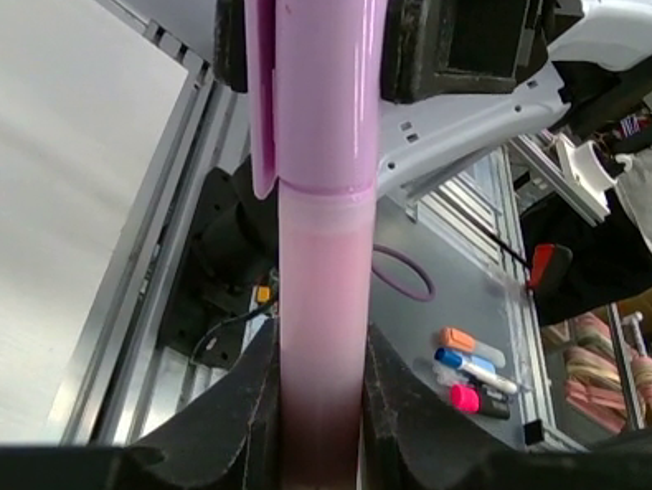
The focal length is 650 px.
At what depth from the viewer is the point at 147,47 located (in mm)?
648

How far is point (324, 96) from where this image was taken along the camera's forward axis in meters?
0.087

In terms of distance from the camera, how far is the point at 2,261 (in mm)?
430

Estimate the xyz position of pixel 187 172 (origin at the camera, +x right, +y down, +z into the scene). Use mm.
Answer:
(-129, -68, 604)

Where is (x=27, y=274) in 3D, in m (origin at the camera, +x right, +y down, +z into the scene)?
(-0.203, 0.020, 0.437)

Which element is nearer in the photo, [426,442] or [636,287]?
[426,442]

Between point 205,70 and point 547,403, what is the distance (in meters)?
0.616

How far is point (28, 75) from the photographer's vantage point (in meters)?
0.523

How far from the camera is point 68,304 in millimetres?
449

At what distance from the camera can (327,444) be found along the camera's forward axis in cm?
11.1

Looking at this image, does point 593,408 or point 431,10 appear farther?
point 593,408

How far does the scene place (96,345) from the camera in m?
0.451

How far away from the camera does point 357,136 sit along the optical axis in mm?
92

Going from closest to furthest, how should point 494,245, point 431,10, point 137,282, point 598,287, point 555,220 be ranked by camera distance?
point 431,10, point 137,282, point 494,245, point 555,220, point 598,287

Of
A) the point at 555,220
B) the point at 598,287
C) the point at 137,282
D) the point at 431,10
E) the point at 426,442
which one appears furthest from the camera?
the point at 598,287

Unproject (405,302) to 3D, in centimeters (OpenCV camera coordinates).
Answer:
(9.1, 6.7, 74.1)

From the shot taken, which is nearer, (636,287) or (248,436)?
(248,436)

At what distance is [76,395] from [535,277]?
747mm

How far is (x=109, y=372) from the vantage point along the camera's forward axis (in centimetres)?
44.7

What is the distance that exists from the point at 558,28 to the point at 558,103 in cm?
18.0

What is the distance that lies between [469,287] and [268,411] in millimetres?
803

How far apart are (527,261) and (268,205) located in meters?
0.706

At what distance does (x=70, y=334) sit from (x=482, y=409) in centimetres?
46.8
